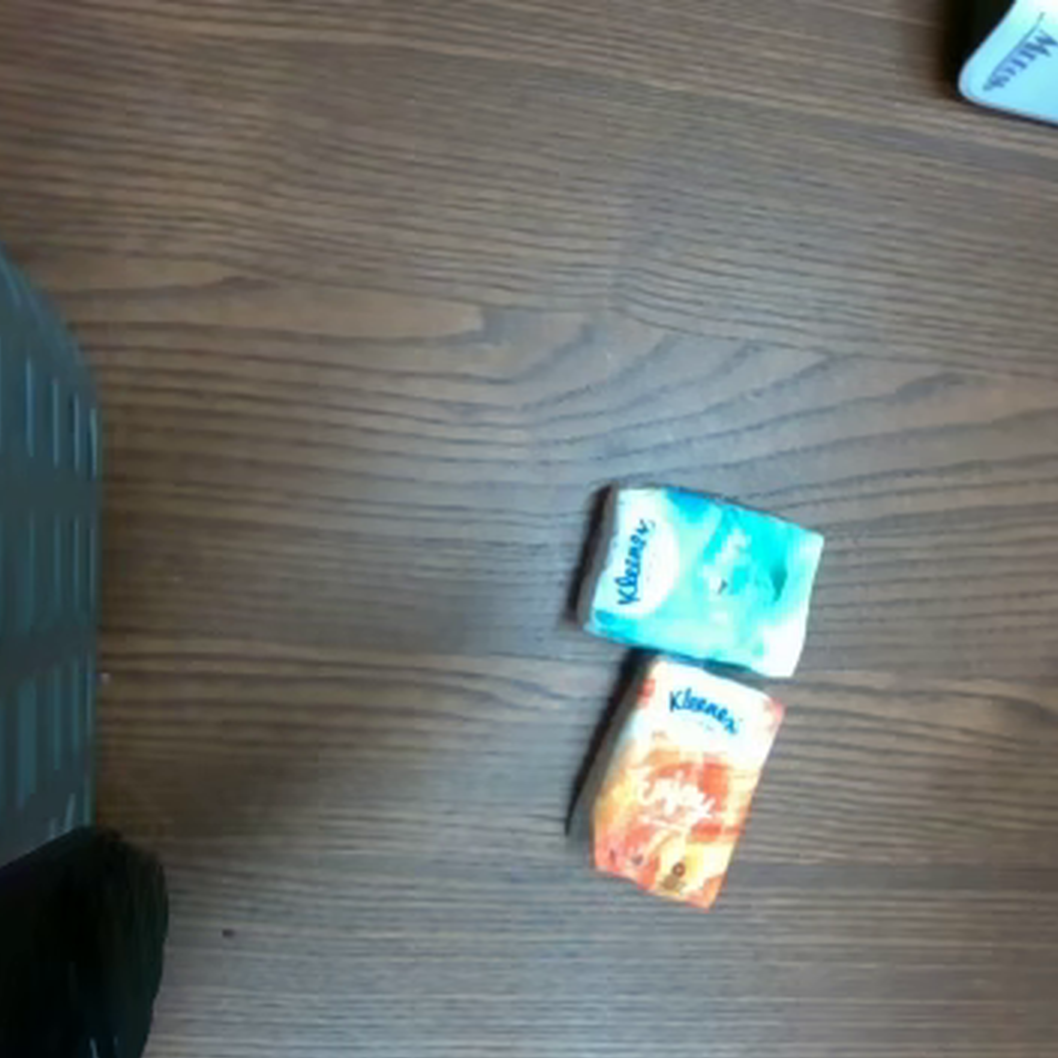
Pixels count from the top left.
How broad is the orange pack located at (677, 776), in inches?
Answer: 2.1 inches
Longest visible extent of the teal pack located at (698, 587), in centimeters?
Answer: 7.6 centimeters
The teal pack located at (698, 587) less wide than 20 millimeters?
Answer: No
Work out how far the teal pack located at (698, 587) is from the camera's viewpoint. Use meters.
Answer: 0.328 meters
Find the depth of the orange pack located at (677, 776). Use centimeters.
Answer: 33.0 centimeters
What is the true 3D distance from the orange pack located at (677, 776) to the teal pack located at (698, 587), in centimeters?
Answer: 6.4 centimeters
